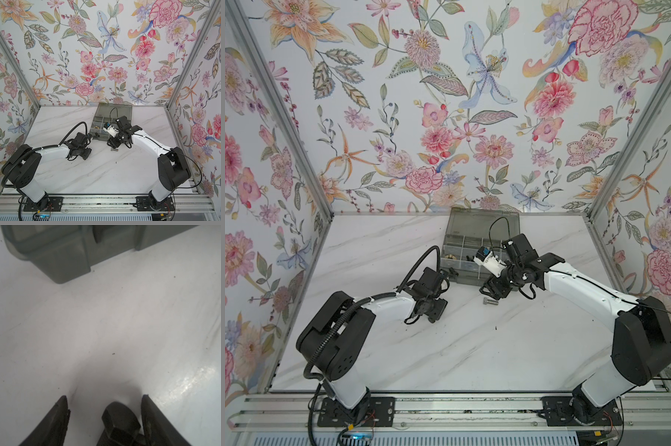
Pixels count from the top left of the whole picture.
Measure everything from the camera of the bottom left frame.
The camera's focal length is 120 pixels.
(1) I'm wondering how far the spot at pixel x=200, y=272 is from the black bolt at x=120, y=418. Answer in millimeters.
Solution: About 118 millimeters.
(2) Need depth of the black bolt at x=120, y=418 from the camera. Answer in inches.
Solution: Estimated at 3.5 inches.
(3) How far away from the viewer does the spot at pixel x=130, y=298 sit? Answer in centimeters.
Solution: Depth: 9.8 centimeters.
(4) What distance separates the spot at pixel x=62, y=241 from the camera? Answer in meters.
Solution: Somewhere near 0.058 meters.
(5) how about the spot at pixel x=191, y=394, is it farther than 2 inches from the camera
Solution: yes
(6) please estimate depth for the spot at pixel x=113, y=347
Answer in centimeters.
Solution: The spot at pixel x=113, y=347 sits about 9.8 centimeters away.
